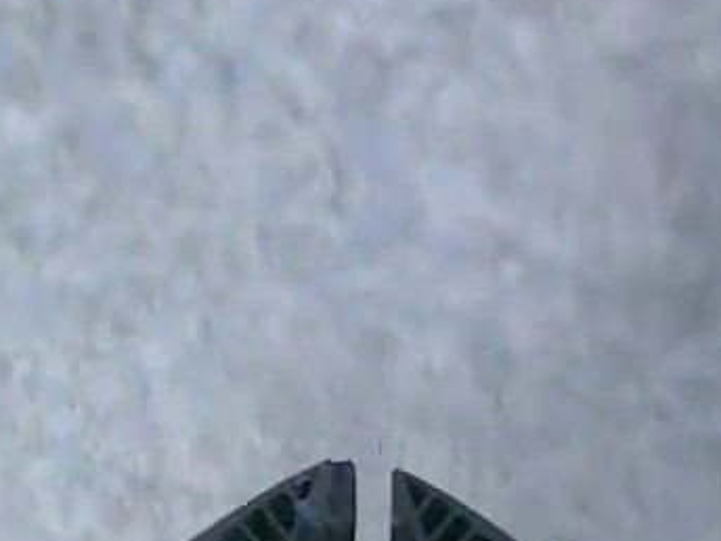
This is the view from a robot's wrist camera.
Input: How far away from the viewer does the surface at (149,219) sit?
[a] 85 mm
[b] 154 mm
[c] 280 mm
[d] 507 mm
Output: c
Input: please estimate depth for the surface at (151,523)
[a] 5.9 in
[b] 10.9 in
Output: b
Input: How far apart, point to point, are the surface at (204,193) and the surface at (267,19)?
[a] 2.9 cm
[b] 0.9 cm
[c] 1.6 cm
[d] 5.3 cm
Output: d
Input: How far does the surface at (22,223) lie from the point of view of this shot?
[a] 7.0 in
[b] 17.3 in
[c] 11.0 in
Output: c
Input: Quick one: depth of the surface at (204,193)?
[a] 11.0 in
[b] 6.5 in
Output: a
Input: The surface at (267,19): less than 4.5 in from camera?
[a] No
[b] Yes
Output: a
